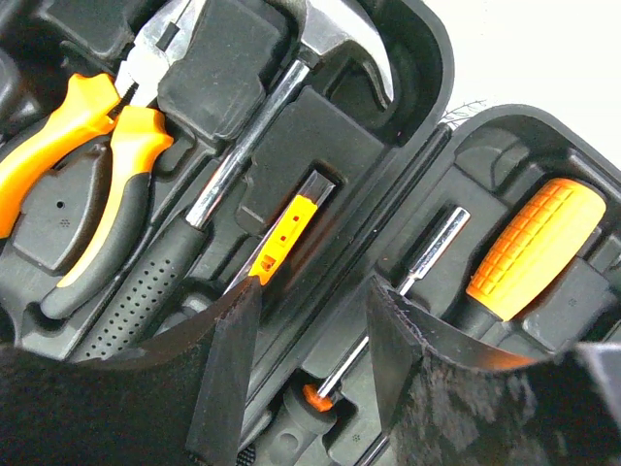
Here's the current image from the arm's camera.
Input: Sliding the thin metal shaft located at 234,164 toward the thick orange handle located at 81,120? Push it left or right, as the camera sees it?
[A] right
[B] left
Output: [B]
Input: To slide the thick orange handle located at 81,120 toward the thin metal shaft, which way should I push it, right or left, from the camera's view?
[A] left
[B] right
Output: [B]
Input: Which half, bottom or top, does the fat orange handle located at 548,232 occupy after the frame is given a three-quarter turn clockwise?
[A] bottom
[B] top
Output: [B]
